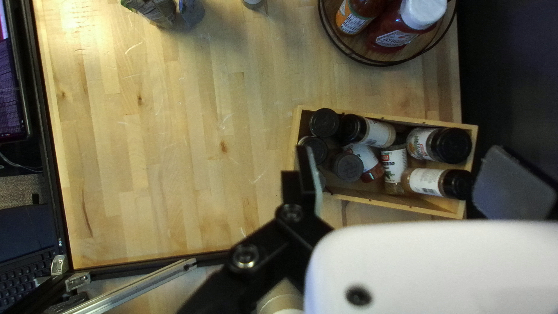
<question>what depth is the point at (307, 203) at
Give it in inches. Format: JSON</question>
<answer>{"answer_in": 4.7}</answer>
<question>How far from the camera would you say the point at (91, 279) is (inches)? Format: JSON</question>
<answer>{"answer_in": 22.1}</answer>
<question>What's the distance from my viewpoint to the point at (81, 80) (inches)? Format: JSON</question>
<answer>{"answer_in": 21.7}</answer>
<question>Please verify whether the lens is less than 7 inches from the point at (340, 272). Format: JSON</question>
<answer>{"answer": true}</answer>
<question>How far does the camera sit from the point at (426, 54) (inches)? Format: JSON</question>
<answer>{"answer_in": 22.8}</answer>
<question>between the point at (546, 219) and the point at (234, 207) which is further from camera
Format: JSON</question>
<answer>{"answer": "point at (234, 207)"}</answer>
